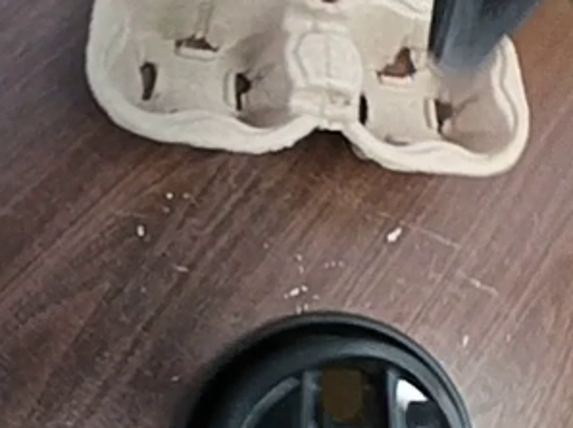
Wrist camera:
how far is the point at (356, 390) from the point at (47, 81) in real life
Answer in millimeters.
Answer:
220 millimeters or so.
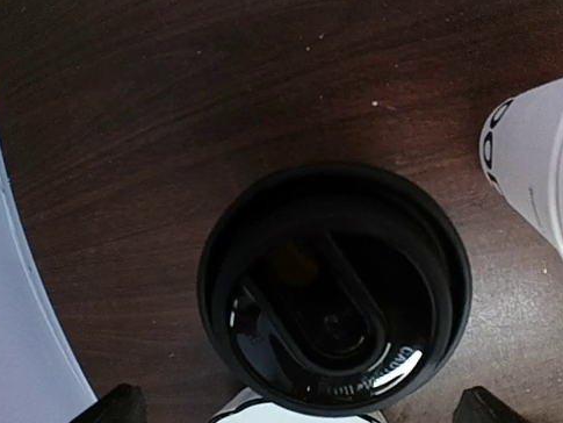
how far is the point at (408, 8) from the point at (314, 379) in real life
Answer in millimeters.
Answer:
191 millimeters or so.
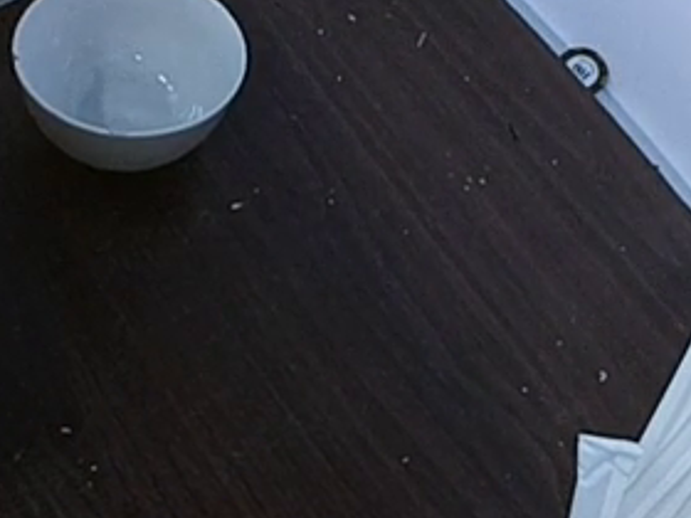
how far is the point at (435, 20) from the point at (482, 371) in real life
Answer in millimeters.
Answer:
262 millimeters or so.
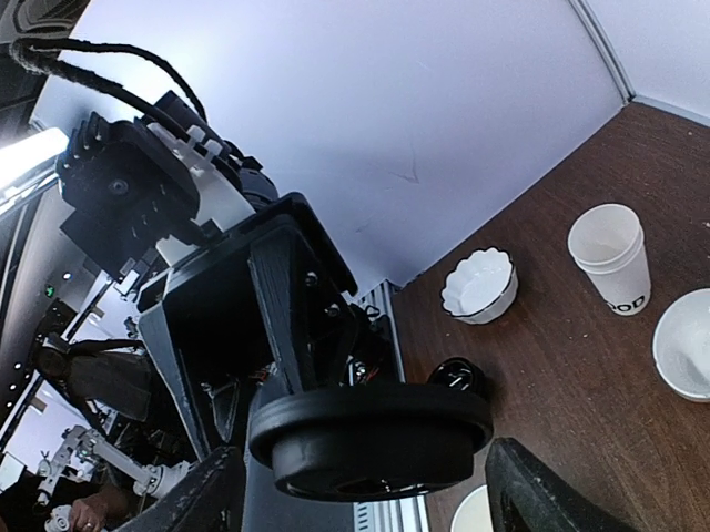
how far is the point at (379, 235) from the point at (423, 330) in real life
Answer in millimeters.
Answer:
245 millimeters or so.
